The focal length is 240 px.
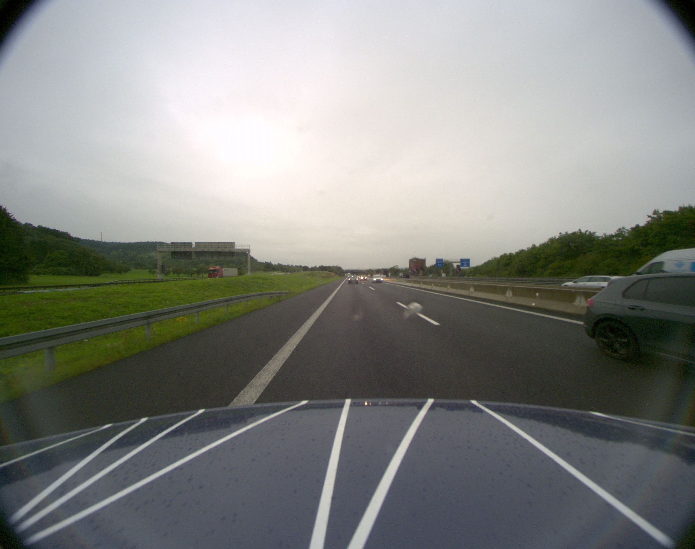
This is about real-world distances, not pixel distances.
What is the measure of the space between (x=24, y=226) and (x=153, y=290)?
8819 cm

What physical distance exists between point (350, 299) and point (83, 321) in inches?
481

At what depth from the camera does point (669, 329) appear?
3.30 m

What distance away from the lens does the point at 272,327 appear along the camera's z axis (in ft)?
26.9

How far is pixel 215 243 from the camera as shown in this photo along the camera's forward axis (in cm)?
5665

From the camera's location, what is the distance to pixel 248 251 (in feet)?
184

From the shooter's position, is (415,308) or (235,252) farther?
(235,252)

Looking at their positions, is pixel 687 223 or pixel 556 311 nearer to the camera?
pixel 556 311

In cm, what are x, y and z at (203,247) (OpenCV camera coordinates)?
(-3344, -697, 5625)

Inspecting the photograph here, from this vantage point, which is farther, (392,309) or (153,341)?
(392,309)

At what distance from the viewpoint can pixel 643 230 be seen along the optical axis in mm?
42924

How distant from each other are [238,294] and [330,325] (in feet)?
47.0

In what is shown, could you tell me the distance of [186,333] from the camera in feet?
24.0

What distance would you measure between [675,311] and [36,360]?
33.9ft

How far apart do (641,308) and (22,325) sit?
48.8 feet

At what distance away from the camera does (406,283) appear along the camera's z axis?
32.4 metres

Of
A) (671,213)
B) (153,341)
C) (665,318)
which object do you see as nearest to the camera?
(665,318)

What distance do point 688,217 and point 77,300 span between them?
71.8 metres

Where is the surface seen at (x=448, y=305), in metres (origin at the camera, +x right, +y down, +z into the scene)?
(4.98, 1.40, 12.21)

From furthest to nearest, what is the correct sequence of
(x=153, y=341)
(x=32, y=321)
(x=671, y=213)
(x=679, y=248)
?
(x=671, y=213)
(x=679, y=248)
(x=32, y=321)
(x=153, y=341)

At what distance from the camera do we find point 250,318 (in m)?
10.2

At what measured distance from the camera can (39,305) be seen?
897cm

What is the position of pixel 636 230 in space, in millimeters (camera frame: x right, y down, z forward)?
(52717, -8608, 44746)
